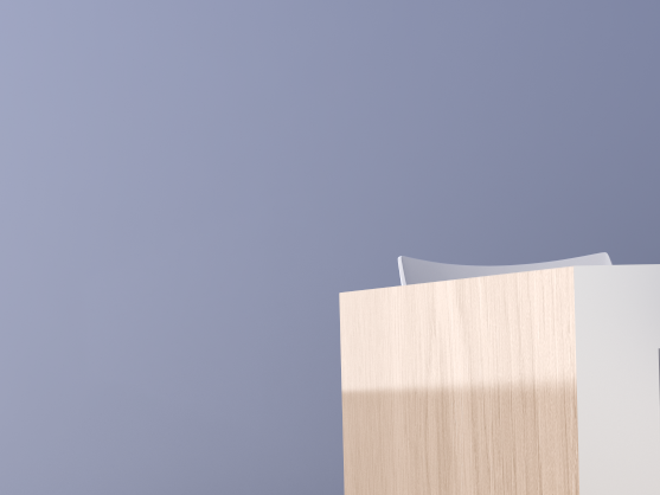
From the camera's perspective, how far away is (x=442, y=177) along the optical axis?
364 cm

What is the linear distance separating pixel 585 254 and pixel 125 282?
1595 millimetres

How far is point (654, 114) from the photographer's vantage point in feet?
12.4

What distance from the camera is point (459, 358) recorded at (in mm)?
1130

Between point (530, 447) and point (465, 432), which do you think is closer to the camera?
point (530, 447)

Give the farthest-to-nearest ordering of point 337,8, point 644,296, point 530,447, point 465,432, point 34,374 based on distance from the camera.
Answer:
point 337,8 → point 34,374 → point 465,432 → point 530,447 → point 644,296

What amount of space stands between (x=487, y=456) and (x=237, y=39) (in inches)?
106

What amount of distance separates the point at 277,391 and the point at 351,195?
0.70 m

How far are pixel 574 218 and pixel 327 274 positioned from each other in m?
0.90

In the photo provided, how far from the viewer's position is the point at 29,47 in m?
3.42

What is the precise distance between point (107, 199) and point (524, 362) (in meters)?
2.67

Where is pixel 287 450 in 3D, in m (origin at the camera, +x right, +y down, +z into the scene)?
(-0.14, 0.68, 3.48)

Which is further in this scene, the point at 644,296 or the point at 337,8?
the point at 337,8

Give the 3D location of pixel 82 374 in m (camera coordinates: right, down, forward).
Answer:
(-0.81, 0.41, 3.38)

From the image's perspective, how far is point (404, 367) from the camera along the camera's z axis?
53.8 inches

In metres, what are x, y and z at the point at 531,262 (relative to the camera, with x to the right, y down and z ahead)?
(0.70, 0.05, 3.67)

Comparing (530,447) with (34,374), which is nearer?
(530,447)

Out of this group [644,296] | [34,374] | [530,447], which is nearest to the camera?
[644,296]

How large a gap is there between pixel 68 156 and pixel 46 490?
3.57 ft

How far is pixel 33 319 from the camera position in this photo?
337cm

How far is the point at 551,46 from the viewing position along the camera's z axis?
373 centimetres

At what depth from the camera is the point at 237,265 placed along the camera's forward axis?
3.49 meters

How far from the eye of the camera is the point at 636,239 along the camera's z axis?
3747 millimetres
